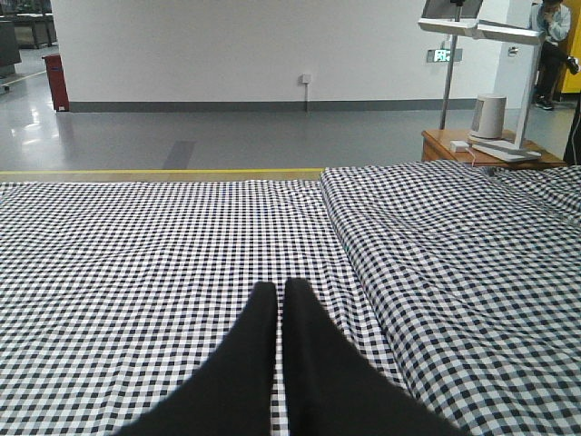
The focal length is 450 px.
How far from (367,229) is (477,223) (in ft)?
0.79

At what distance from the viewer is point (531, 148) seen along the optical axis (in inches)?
69.47

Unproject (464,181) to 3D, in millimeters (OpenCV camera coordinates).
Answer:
(498, -49, 1223)

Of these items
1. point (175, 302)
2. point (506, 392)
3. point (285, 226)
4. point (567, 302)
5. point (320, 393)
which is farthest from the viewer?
point (285, 226)

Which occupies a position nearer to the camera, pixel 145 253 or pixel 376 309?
pixel 376 309

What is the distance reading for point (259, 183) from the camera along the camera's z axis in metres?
1.46

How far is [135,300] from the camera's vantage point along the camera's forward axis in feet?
2.85

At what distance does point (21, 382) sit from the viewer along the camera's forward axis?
68.3 cm

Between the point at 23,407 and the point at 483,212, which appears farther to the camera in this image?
the point at 483,212

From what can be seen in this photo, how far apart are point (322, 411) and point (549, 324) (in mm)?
742

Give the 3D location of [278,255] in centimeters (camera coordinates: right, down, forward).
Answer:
(-0.4, 13.0, 103.5)

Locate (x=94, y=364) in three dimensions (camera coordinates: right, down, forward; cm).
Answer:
(-28.9, 25.8, 71.0)

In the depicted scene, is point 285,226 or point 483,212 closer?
point 483,212

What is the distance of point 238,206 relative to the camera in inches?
50.99

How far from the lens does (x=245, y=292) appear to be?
2.960ft

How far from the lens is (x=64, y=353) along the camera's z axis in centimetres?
73.4

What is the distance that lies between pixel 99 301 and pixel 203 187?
2.086ft

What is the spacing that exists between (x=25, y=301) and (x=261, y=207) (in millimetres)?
624

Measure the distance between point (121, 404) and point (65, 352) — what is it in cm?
16.3

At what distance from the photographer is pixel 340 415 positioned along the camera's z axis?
0.225ft

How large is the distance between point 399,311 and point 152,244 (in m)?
0.60

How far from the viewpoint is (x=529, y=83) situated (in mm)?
1572

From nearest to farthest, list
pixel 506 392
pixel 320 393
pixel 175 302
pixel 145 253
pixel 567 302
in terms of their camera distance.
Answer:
pixel 320 393 → pixel 506 392 → pixel 567 302 → pixel 175 302 → pixel 145 253
